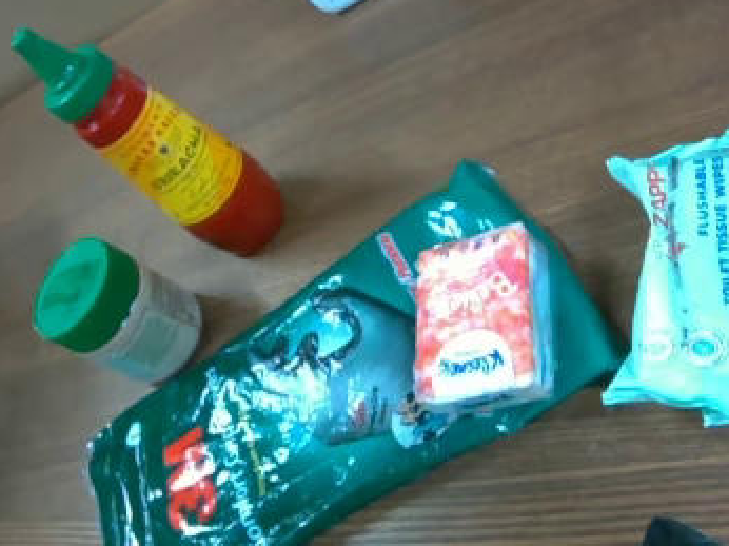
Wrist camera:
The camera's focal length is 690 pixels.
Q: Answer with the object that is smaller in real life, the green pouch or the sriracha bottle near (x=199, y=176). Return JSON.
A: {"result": "sriracha bottle"}
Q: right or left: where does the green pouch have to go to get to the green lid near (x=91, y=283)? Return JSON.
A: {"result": "left"}
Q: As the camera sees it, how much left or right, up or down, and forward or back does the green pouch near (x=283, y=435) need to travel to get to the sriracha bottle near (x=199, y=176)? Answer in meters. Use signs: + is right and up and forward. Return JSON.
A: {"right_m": -0.049, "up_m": 0.139, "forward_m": 0.037}
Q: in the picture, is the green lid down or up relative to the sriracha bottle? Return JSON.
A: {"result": "down"}
